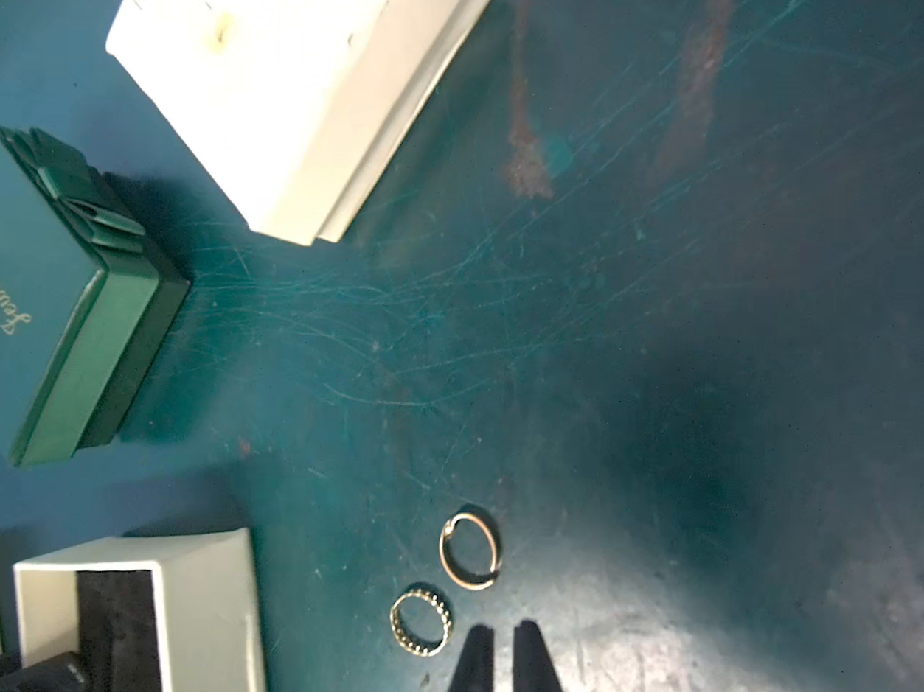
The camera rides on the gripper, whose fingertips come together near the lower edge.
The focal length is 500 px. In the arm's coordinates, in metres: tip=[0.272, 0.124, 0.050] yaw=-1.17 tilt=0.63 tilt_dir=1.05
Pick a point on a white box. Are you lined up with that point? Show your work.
White box: at (200, 568)
Spot straight below the gripper: (574, 592)
Error right in the picture ≈ -0.118 m
Error up in the picture ≈ -0.003 m
Picture right, in the arm's axes = (cos(yaw), sin(yaw)) = (cos(-1.17), sin(-1.17)) = (0.390, -0.921)
Picture up, in the arm's axes = (-sin(yaw), cos(yaw)) = (0.921, 0.390)
Move = error right × picture right + error up × picture up = -0.118 × (0.390, -0.921) + (-0.003) × (0.921, 0.390) = (-0.049, 0.108) m
Target = tip + move = (0.272, 0.124) + (-0.049, 0.108) = (0.223, 0.232) m
Length of the move = √((-0.049)² + 0.108²) = 0.119 m
Lined up (within 0.02 m)? 0.119 ≥ 0.02, so no
